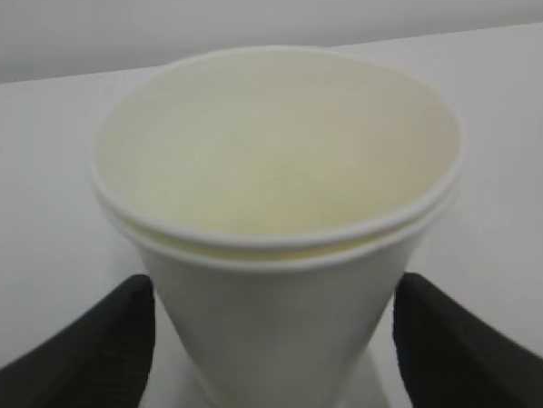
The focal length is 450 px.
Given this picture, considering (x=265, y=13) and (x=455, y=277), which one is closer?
(x=455, y=277)

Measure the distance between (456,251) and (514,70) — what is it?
177mm

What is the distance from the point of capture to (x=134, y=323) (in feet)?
0.326

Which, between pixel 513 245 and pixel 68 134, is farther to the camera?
pixel 68 134

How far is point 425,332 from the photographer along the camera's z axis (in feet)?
0.318

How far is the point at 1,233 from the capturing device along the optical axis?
18.2cm

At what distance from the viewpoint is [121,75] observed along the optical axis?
0.284 metres

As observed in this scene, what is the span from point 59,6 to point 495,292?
0.285m

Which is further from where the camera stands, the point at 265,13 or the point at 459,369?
the point at 265,13

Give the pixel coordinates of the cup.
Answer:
[275, 259]

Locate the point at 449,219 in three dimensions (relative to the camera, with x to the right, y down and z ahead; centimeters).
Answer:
(7.4, 0.6, 18.8)

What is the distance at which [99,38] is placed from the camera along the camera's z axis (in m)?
0.295

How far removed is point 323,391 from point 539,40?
0.315m

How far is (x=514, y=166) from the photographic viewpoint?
21.5 cm

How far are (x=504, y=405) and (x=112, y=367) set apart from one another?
0.223ft

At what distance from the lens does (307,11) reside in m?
0.321

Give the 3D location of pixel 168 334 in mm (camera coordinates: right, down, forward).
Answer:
(-34, 43, 149)

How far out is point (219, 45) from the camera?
0.321 metres
